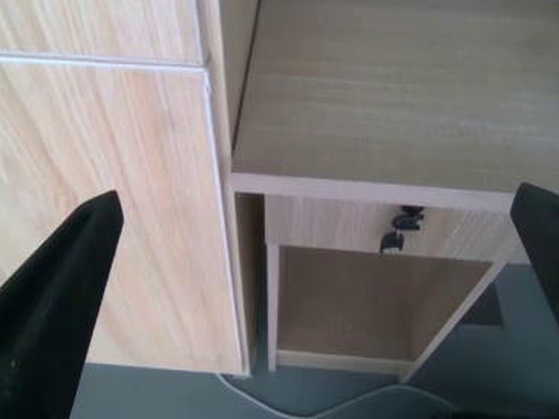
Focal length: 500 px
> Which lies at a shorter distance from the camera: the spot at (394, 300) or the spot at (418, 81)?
spot at (418, 81)
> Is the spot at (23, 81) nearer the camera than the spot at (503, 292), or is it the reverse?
spot at (23, 81)
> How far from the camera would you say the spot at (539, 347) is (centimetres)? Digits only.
108.7
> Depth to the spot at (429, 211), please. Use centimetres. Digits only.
48.5
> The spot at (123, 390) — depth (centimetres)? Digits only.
101.0
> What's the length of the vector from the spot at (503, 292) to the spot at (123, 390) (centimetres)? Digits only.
86.6
